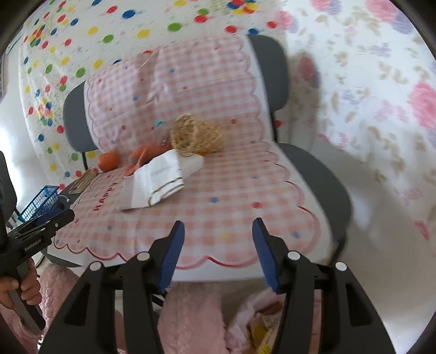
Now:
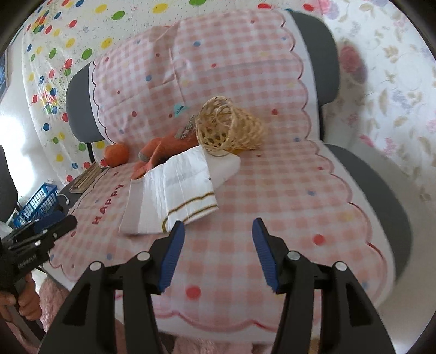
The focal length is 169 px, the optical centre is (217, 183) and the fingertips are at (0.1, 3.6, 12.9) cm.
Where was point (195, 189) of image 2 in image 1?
[169, 176]
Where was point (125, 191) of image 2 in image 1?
[119, 186]
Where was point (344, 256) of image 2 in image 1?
[276, 215]
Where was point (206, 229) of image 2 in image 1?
[177, 203]
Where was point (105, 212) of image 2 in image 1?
[104, 201]
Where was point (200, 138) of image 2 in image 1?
[174, 144]
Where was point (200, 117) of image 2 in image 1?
[174, 129]
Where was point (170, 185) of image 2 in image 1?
[153, 175]
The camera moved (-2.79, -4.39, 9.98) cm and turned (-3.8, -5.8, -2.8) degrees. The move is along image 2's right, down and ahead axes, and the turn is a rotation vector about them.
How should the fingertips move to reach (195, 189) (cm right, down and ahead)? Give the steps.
Same point in image 1: (169, 176)
Lens distortion: small
Without the rotation = (169, 176) rotated by (3.8, 5.8, 2.8) degrees = (187, 163)
Parallax in y = 163 − 189 = -26 px
Pixels from centre = 163 − 183 = -20 px
Depth = (focal length × move down − pixels from centre × move ahead) / parallax = (169 × (-4.39) − (-20) × 9.98) / (-26) = (-741.91 − (-199.6)) / (-26) = -542.31 / (-26) = 20.9 cm
Right of the camera ≈ -2.8 cm
Down from the camera ≈ 0.6 cm
From the fingertips = (right, down, depth) − fingertips = (-2.8, 0.6, 20.9) − (0.1, 3.6, 12.9) = (-2.9, -3.0, 8.0) cm
Between the fingers? no
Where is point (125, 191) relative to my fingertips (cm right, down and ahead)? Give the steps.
Same point in image 1: (119, 186)
Lens distortion: too large to triangulate
Depth by eye ≈ 28.2 cm
Right of the camera ≈ -17.2 cm
Down from the camera ≈ 1.5 cm
From the fingertips = (right, down, depth) − fingertips = (-17.2, 1.5, 28.2) − (0.1, 3.6, 12.9) = (-17.3, -2.1, 15.3) cm
Between the fingers? no
